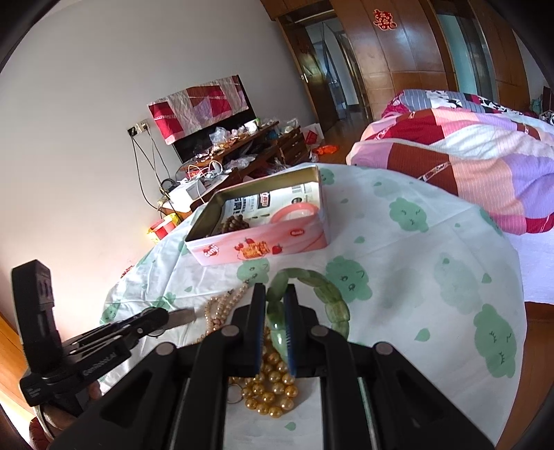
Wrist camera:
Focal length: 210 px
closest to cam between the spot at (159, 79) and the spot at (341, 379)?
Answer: spot at (341, 379)
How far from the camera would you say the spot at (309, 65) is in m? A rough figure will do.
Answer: 2.5
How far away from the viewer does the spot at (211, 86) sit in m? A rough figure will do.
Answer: 1.4
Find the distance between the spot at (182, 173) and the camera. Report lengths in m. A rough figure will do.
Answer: 1.5
